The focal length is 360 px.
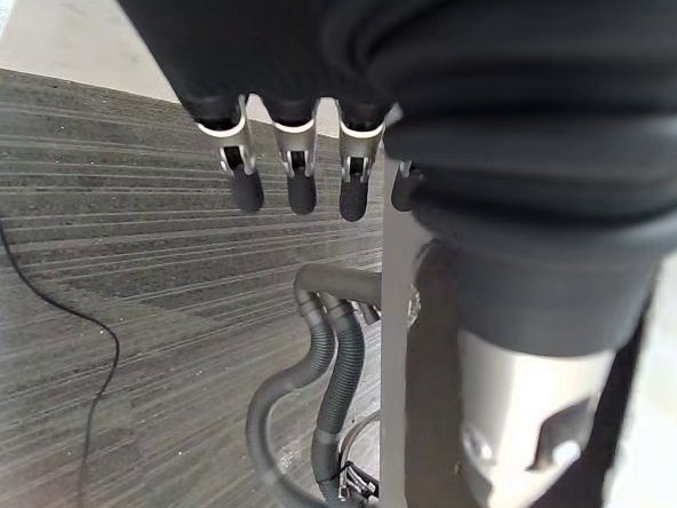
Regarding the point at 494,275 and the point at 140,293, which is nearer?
the point at 494,275

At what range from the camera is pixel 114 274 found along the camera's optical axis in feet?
2.063

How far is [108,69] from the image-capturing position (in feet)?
1.695

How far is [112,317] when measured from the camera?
2.062ft

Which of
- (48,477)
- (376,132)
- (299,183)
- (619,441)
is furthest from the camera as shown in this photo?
(48,477)

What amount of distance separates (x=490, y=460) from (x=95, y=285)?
696 millimetres

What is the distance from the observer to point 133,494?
667mm

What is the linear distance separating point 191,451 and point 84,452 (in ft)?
0.674

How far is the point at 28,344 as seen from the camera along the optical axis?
0.548 meters

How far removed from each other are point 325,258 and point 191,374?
1.440ft

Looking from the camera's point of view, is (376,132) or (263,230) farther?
(263,230)

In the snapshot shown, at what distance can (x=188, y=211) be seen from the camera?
2.337ft

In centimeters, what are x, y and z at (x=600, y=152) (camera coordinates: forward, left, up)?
(4.2, -3.1, 1.2)

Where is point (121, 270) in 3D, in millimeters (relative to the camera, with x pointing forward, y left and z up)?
(636, 375, -31)

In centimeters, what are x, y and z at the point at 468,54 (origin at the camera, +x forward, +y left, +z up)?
(4.7, -1.6, 2.5)

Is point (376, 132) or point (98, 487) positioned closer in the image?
point (376, 132)

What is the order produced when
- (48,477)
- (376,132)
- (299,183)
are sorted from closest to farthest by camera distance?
(376,132) < (299,183) < (48,477)

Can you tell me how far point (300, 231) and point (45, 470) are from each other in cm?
65.5

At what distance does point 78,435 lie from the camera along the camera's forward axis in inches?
23.56

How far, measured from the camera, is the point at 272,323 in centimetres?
87.9

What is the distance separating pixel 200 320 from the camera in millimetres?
744

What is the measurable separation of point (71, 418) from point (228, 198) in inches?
18.76

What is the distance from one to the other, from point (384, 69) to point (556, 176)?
0.030 meters
